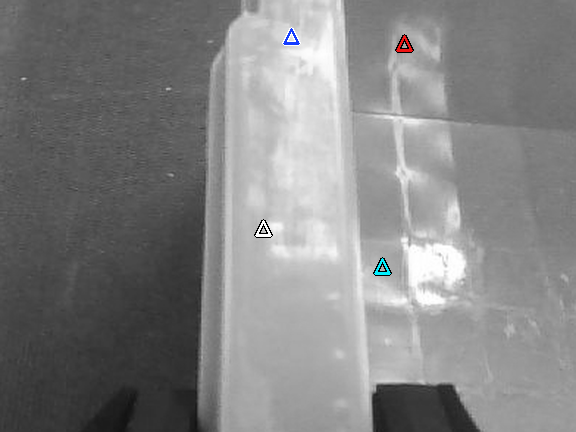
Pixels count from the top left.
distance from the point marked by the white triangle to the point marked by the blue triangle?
3.3 cm.
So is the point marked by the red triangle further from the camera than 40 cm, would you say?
Nope.
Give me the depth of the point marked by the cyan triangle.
29.8 cm.
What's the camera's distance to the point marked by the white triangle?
10.0 cm.
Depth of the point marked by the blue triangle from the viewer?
11.5 cm.
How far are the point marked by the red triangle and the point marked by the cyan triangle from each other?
8.9 cm.
